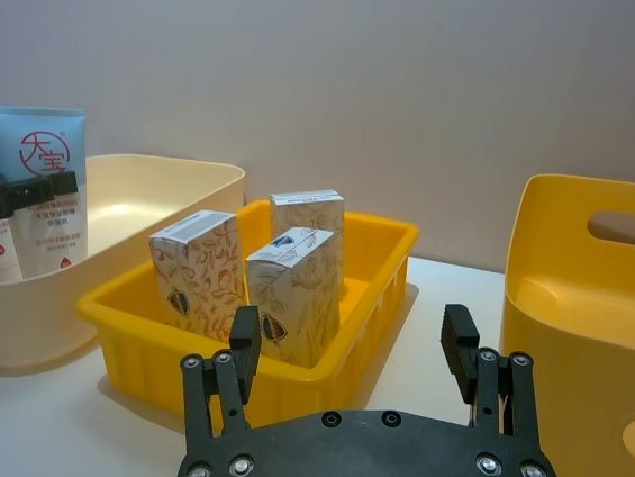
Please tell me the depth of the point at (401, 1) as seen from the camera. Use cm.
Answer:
42.9 cm
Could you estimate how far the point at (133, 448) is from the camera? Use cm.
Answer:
27.3 cm
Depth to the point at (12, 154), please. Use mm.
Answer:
345 mm
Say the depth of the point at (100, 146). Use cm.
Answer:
67.8 cm
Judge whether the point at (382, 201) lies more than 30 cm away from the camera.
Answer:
yes
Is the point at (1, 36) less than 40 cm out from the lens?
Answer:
no
